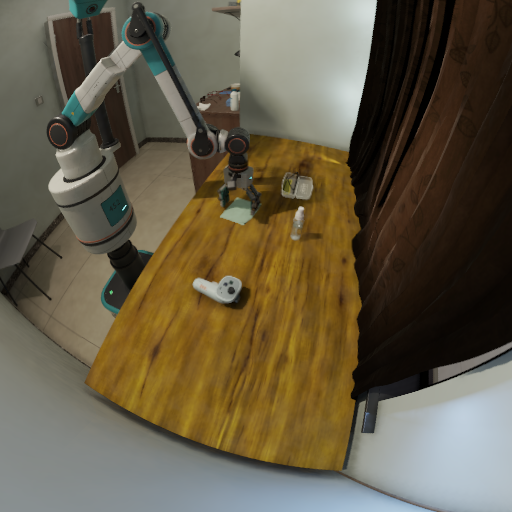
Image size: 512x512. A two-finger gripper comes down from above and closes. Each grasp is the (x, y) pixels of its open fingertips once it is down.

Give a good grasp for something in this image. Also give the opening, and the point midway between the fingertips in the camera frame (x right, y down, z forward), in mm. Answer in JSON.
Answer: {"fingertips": [[290, 216], [308, 217]], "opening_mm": 54, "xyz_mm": [132, -118, 695]}

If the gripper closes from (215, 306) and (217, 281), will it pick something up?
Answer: Yes

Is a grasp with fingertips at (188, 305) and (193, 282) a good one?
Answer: No

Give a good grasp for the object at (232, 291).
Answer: [[215, 307], [218, 280]]

